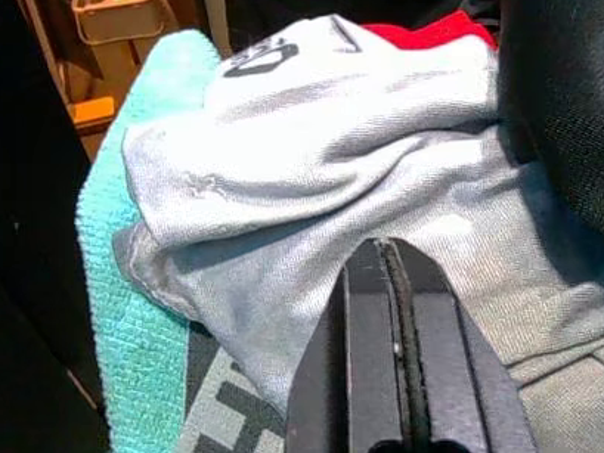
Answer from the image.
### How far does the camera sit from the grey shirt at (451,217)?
12.9 cm

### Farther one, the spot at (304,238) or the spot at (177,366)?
the spot at (177,366)

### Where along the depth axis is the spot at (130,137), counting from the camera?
14.3 cm

